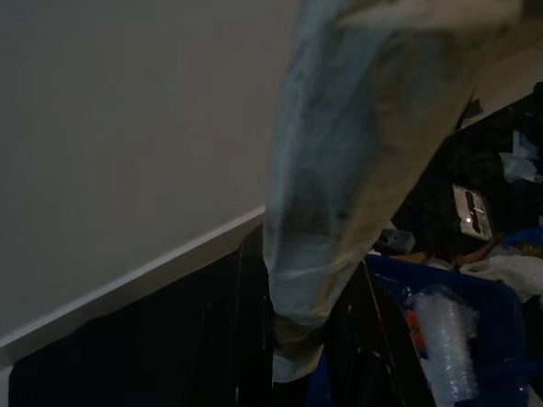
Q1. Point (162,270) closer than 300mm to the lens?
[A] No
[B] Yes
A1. A

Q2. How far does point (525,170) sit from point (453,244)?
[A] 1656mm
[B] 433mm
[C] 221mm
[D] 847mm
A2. C

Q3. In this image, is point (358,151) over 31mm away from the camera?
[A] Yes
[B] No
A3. A

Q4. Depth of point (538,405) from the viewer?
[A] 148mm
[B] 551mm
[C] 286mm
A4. B

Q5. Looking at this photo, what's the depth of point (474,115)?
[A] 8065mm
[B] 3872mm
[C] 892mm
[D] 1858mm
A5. C

